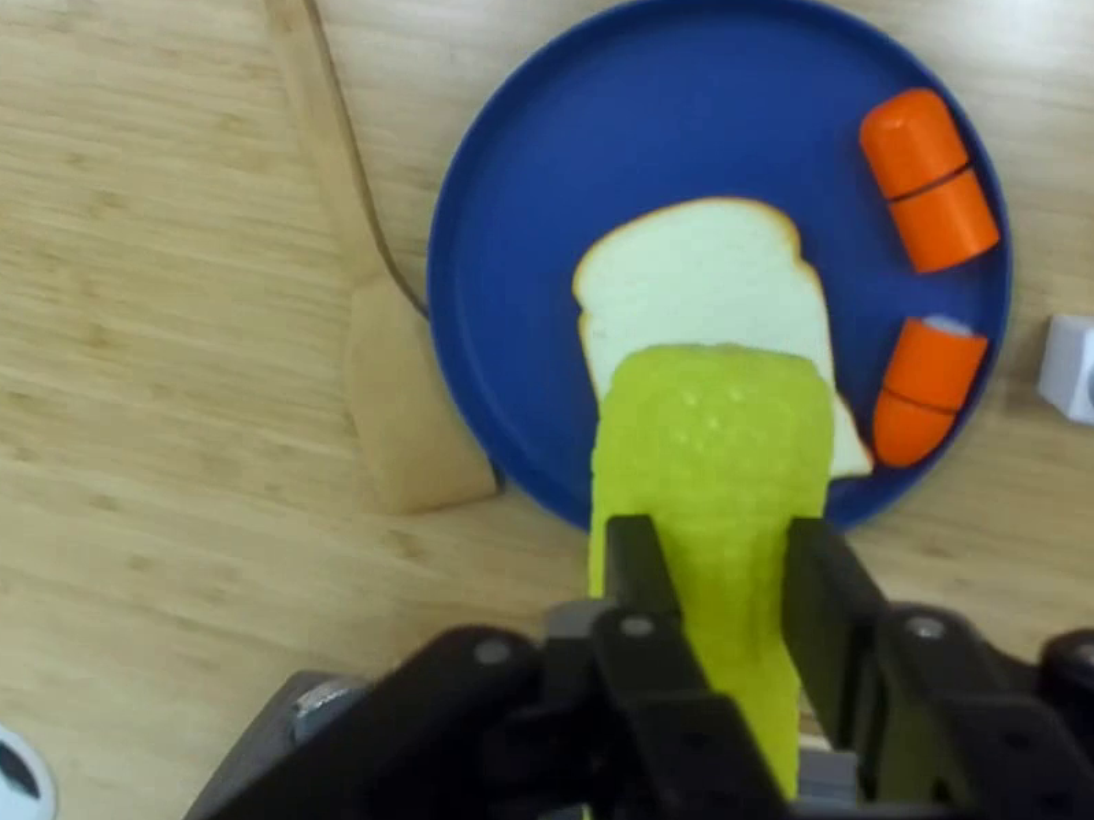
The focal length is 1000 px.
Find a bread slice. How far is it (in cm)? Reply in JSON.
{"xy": [692, 278], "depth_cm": 41.8}
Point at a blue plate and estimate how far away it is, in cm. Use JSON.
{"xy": [697, 97], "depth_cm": 41.5}
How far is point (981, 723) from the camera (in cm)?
10.1
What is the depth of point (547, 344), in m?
0.469
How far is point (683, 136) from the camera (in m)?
0.422
